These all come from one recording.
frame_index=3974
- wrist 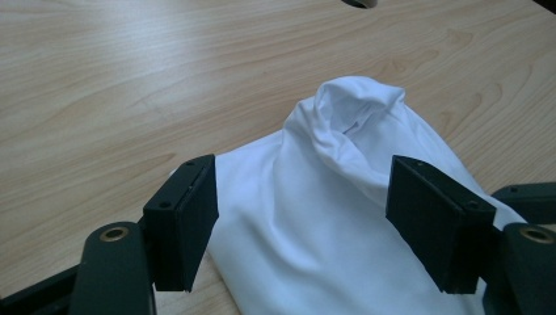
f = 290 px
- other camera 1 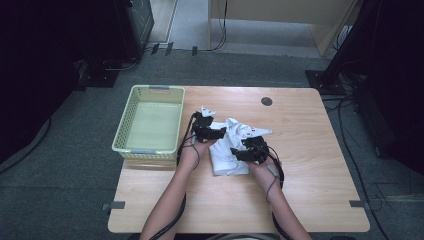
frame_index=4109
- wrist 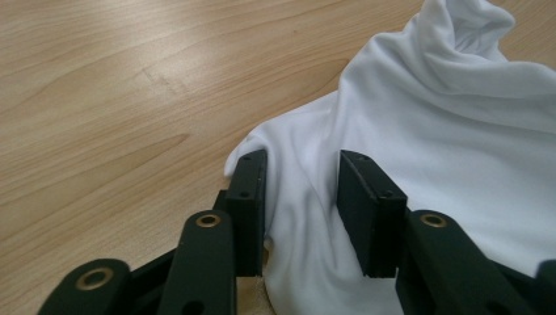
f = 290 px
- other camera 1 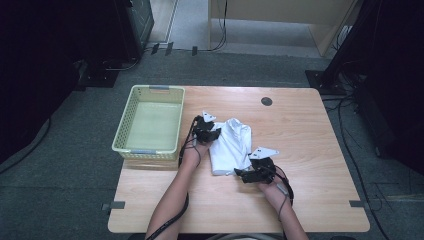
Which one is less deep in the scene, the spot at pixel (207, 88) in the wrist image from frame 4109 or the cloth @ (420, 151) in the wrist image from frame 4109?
the cloth @ (420, 151) in the wrist image from frame 4109
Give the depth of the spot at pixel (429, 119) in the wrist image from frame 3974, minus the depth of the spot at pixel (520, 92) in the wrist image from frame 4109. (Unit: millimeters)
85 millimeters
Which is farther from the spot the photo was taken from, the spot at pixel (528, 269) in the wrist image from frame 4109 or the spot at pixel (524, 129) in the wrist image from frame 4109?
the spot at pixel (524, 129) in the wrist image from frame 4109
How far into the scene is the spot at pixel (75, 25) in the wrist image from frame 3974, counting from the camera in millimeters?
about 214 millimeters
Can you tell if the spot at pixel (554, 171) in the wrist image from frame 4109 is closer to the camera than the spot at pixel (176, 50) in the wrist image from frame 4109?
yep
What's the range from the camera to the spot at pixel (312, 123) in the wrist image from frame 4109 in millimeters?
about 122 millimeters
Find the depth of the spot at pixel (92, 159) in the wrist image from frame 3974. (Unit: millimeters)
about 159 millimeters
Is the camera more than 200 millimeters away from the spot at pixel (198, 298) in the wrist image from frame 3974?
nope
